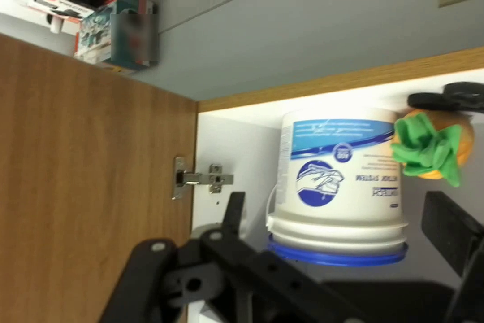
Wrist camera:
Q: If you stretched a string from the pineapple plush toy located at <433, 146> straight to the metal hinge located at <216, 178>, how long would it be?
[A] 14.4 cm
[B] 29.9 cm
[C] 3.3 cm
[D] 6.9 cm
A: [B]
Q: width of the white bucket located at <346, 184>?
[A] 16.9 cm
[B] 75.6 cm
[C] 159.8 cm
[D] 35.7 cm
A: [A]
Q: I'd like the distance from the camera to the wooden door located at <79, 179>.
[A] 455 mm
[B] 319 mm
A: [B]
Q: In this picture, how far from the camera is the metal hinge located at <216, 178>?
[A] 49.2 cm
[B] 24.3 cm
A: [A]
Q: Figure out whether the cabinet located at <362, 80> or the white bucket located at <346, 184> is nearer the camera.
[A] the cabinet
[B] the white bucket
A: [A]
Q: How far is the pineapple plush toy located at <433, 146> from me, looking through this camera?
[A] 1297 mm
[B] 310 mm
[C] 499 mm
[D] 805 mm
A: [B]
